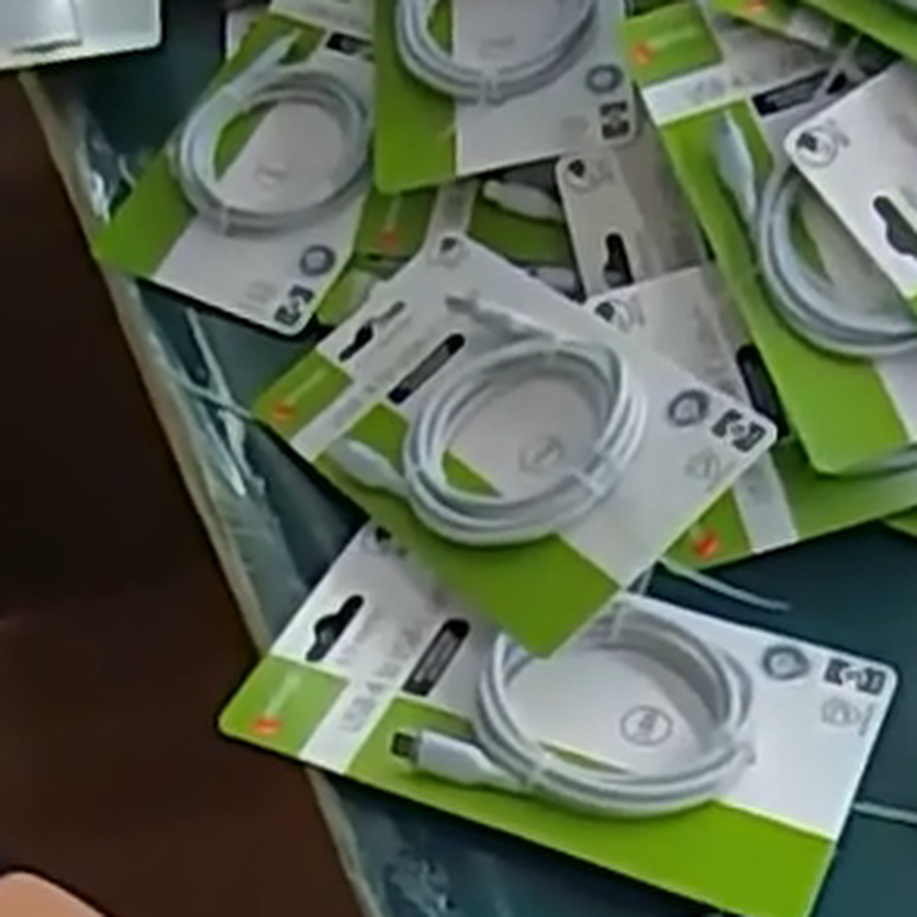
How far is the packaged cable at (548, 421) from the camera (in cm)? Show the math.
Edge pixels: (372, 294), (663, 557)
Physical size ≈ 13.0 cm
Apparent size = √((663 − 372)² + (557 − 294)²) = 392 px
Focal length ≈ 1770 px
Depth = focal length × physical size / apparent size = 1770 × 13.0 / 392 = 58.7 cm
